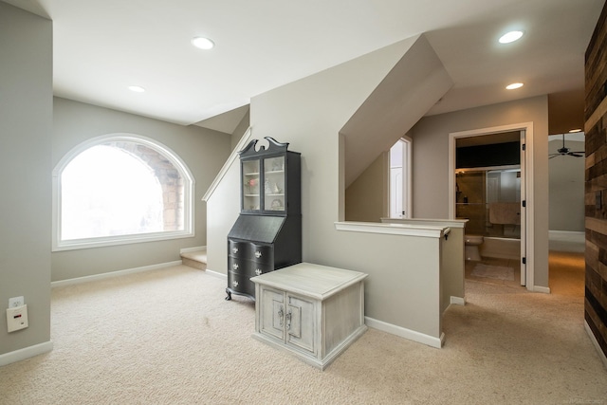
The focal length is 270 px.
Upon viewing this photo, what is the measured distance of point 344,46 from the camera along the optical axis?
239 centimetres

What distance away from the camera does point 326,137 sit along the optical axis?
2.78 m

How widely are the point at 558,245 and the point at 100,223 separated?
9665 mm

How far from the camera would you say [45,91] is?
2.02m

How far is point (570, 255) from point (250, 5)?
7160 millimetres

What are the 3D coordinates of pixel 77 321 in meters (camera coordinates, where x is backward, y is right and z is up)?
(-2.53, -2.15, -1.13)

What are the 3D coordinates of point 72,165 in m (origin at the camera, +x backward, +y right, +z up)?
(-3.77, -3.28, 0.52)

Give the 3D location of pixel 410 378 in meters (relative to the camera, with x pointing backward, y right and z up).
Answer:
(-1.69, 0.68, -1.13)

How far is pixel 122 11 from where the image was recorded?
1969 millimetres

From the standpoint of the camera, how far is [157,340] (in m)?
2.19

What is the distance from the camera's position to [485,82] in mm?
3092

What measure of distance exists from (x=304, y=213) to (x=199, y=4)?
2012mm

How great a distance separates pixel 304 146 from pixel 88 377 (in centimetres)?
257

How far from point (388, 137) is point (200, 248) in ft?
12.7

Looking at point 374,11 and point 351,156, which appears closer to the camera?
point 374,11

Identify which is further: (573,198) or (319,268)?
(573,198)

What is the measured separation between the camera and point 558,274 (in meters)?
4.06

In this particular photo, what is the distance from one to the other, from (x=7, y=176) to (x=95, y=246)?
233cm

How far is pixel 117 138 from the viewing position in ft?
13.4

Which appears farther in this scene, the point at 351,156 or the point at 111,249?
the point at 111,249

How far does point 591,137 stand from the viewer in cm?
213

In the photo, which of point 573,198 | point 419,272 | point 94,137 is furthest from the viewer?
point 573,198

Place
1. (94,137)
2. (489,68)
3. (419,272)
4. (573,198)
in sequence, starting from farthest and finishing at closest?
1. (573,198)
2. (94,137)
3. (489,68)
4. (419,272)
